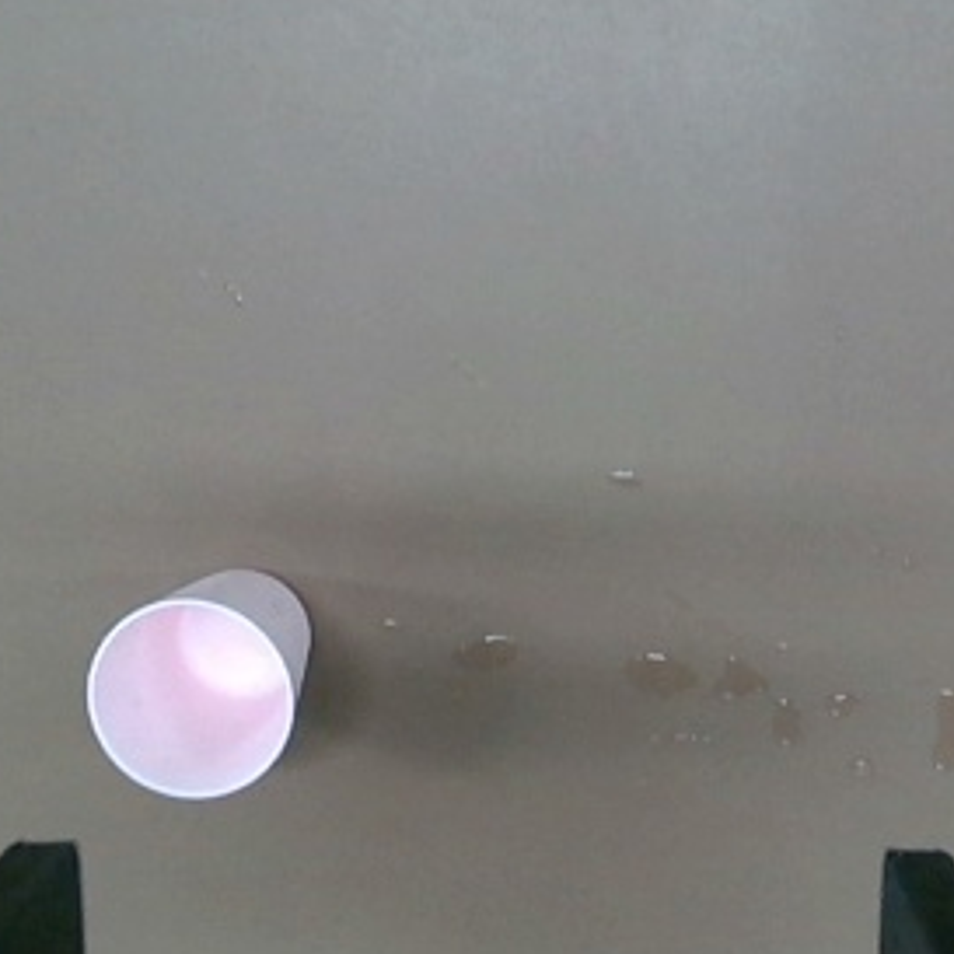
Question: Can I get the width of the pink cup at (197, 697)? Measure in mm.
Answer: 84mm

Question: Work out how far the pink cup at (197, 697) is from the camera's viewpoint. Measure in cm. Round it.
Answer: 56cm

